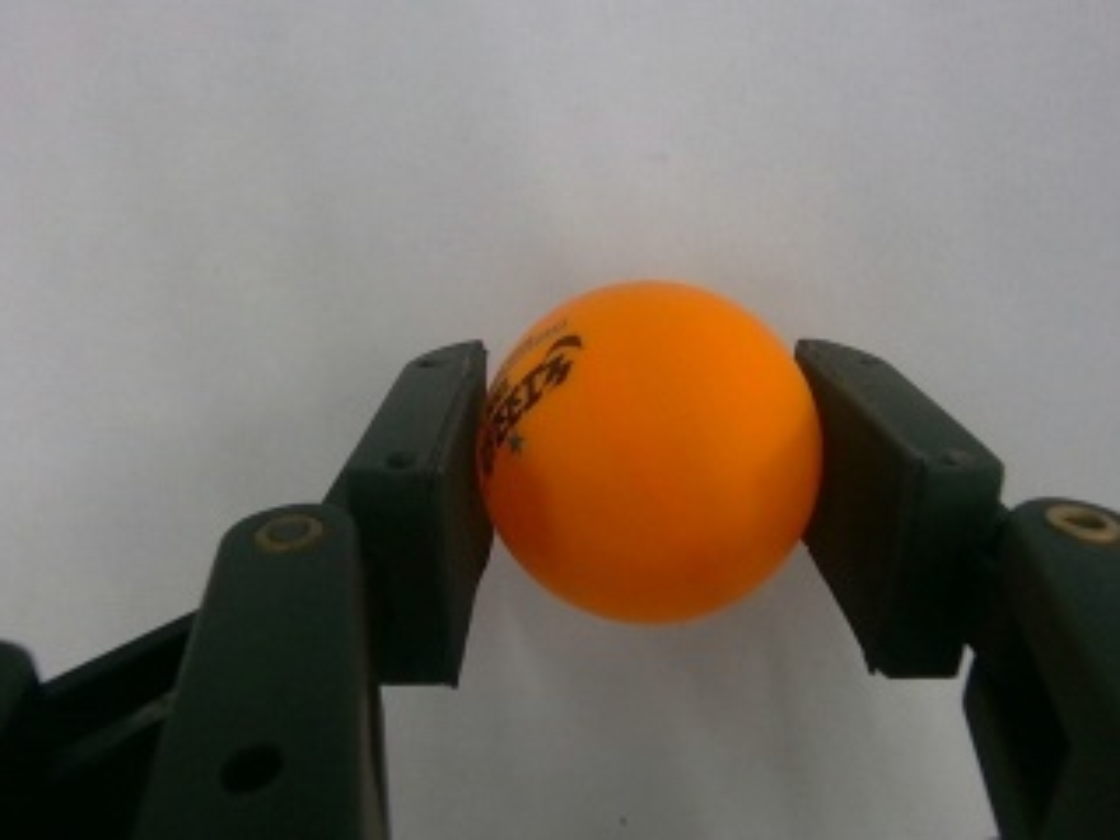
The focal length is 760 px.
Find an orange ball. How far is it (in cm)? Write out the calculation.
Location: (652, 421)
Edge pixels: (529, 331), (769, 571)
Size in the image = sqrt((769 - 529)^2 + (571 - 331)^2) = 339 px
True size ≈ 3.8 cm
Distance = focal length * true size / size in the image = 760 * 3.8 / 339 = 8.5 cm
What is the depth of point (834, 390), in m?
0.086
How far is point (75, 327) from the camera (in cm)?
12.4
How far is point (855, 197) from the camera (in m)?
0.117
